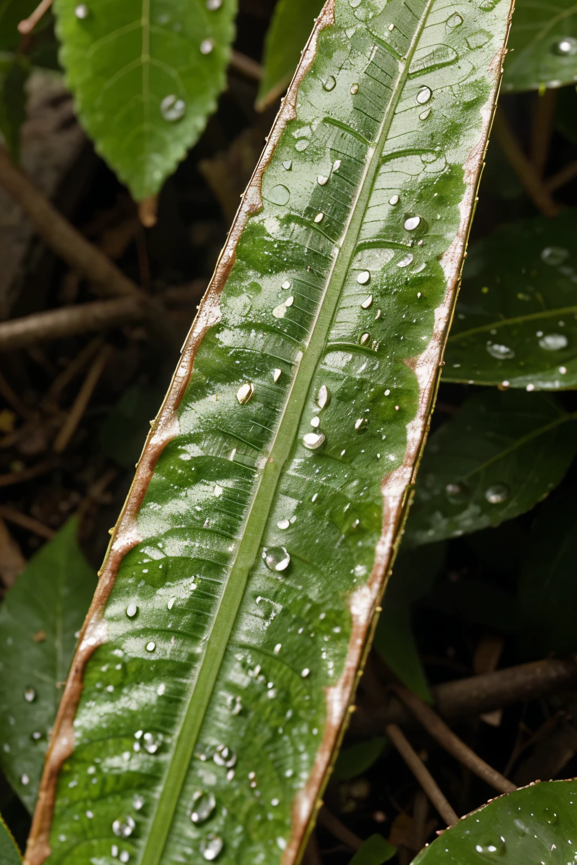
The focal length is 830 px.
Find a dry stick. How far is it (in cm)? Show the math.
Pixel: (452, 741)
Endpoints: (393, 686), (510, 792)
Apparent size = sqrt((510 - 393)^2 + (792 - 686)^2) = 158 px
Physical size ≈ 4.5 cm
Distance from the camera = focal length * physical size / apparent size = 830 * 4.5 / 158 = 23.6 cm
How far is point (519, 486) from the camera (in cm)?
24.0
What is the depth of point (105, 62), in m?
0.206
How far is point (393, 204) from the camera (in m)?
0.174
